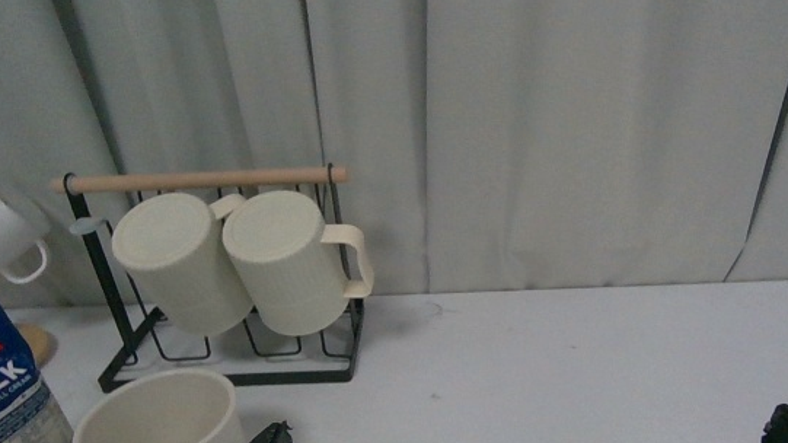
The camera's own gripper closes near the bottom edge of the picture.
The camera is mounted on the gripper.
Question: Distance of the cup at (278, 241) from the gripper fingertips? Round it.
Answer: Around 36 cm

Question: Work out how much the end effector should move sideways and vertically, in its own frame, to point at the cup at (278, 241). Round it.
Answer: Left: 14 cm / down: 11 cm

